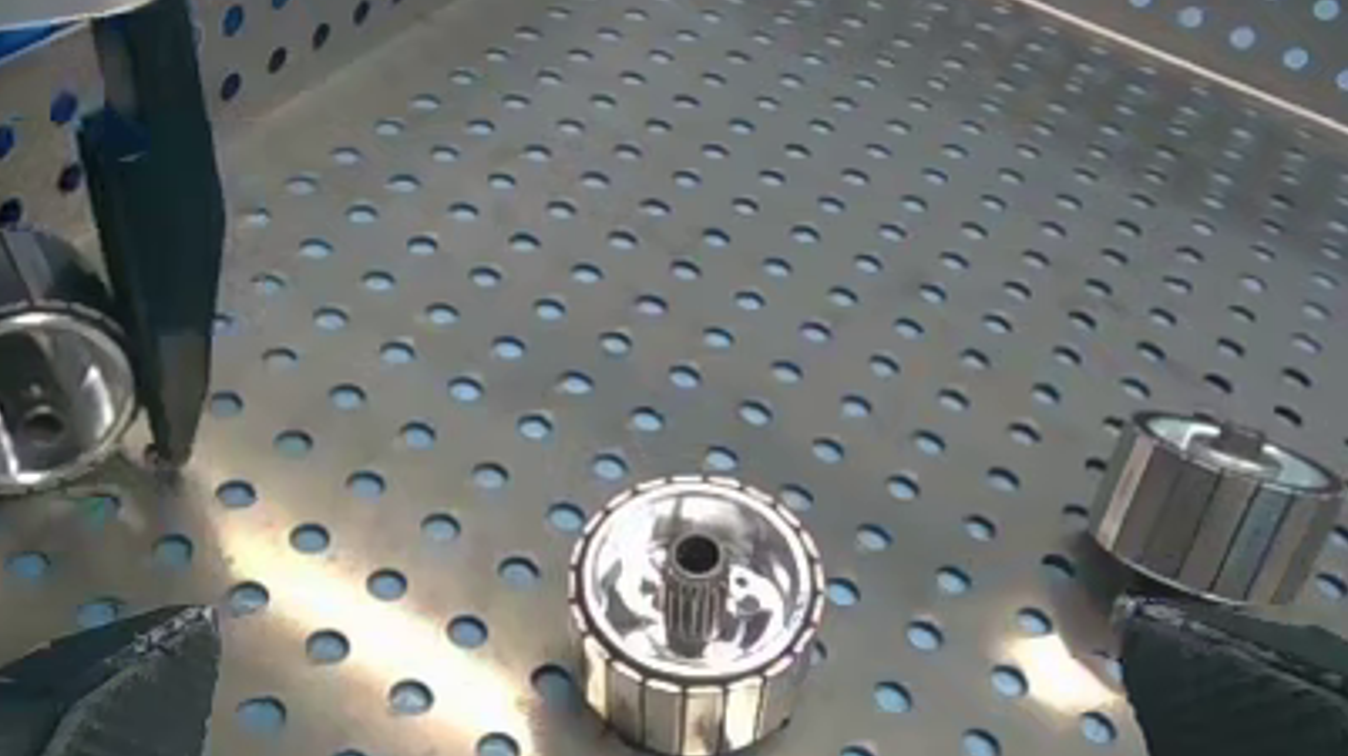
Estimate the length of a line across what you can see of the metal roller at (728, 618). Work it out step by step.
Physical size ≈ 3.7 cm
Edge pixels: (573, 618), (818, 618)
Apparent size = 818 - 573 = 245 px
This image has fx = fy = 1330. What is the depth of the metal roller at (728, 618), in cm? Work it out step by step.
Distance = focal length · physical size / apparent size = 1330 · 3.7 / 245 = 20.1 cm
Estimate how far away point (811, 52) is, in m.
0.372
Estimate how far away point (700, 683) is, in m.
0.192
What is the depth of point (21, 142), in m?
0.242
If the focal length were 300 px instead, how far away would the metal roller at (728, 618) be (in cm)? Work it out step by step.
Distance = focal length · physical size / apparent size = 300 · 3.7 / 245 = 4.5 cm
